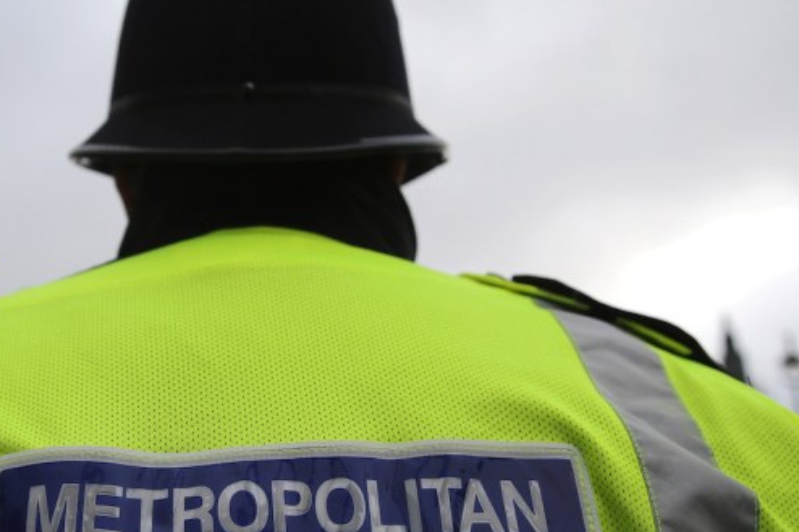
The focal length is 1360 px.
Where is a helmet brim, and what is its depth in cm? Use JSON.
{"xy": [261, 130], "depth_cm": 88.8}
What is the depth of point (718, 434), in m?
0.684
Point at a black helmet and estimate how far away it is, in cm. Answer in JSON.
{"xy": [259, 42], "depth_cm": 96.2}
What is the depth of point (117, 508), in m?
0.621
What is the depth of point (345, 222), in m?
0.869
